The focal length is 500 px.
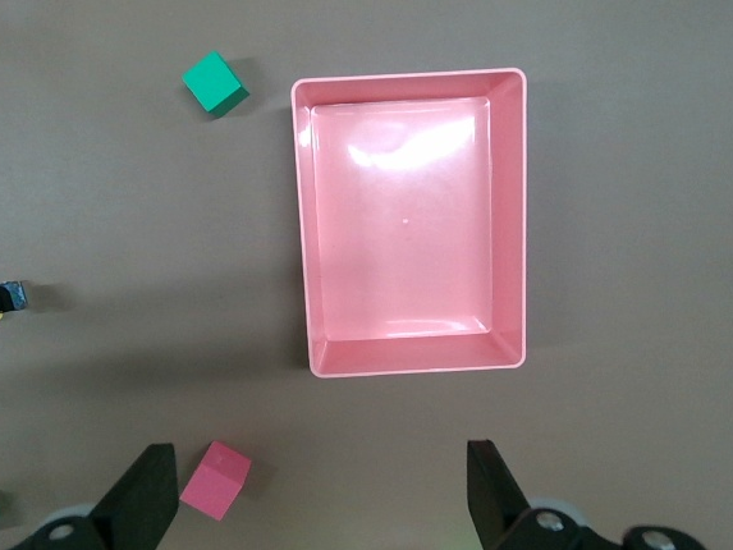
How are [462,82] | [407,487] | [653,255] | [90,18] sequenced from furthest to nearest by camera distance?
[407,487], [653,255], [90,18], [462,82]

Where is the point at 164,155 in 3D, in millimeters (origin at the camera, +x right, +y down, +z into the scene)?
(-251, -148, 604)

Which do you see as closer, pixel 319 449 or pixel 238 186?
pixel 238 186

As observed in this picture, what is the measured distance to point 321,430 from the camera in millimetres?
676

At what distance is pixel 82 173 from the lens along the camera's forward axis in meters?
0.61

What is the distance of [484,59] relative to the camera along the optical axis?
58.9 cm

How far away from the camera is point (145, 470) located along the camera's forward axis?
0.13 meters

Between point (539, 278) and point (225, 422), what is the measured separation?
18.10 inches

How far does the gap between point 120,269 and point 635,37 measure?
2.282 feet

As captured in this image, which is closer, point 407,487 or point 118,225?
point 118,225

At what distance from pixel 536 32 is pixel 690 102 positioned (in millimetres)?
208

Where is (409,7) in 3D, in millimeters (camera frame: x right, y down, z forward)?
(51, -316, 577)

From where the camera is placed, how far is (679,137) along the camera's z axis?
610 millimetres

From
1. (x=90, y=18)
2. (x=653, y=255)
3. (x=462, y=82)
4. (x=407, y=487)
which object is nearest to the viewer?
(x=462, y=82)

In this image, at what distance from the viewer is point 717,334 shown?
659mm

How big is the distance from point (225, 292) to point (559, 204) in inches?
17.29

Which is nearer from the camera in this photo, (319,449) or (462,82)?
(462,82)

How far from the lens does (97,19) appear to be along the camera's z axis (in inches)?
22.56

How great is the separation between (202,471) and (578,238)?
22.02 inches

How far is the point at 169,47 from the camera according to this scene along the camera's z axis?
580 millimetres

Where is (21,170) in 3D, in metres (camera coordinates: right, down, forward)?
(-0.434, -0.131, 0.604)

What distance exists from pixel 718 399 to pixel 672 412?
0.06 metres

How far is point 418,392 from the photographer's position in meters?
0.67
